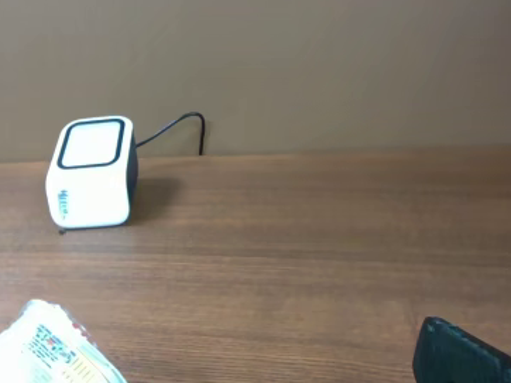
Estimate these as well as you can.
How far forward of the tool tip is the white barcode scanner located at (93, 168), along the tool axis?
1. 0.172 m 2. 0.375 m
2
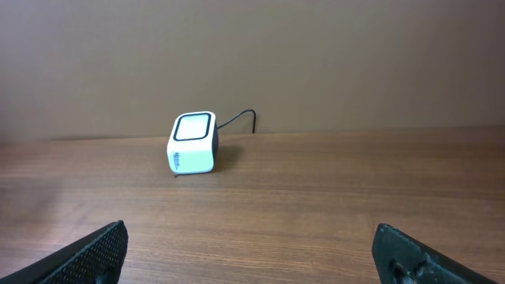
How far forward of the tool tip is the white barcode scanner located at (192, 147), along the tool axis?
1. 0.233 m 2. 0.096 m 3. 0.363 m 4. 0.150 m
3
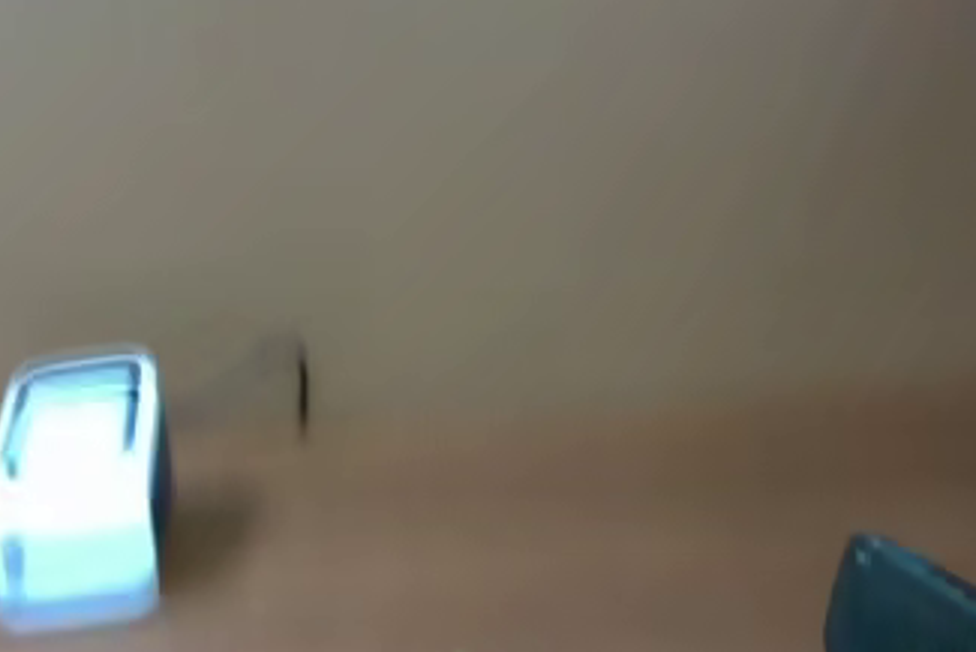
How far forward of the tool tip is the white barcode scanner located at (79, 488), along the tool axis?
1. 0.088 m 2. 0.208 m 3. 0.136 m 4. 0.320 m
4
